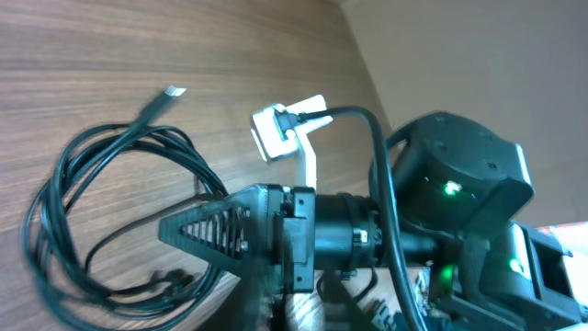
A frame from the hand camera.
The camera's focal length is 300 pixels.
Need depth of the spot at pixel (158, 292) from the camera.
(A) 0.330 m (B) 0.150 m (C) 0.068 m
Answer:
A
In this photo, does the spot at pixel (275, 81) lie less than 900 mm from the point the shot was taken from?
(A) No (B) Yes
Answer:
B
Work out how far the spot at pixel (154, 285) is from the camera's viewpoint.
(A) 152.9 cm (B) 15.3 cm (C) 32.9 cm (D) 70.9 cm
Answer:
C
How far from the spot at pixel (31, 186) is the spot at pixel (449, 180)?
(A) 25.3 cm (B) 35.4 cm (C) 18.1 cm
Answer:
B
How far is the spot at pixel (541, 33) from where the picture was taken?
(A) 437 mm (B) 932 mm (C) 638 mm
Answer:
C
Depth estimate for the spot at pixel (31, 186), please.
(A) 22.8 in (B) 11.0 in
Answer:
B
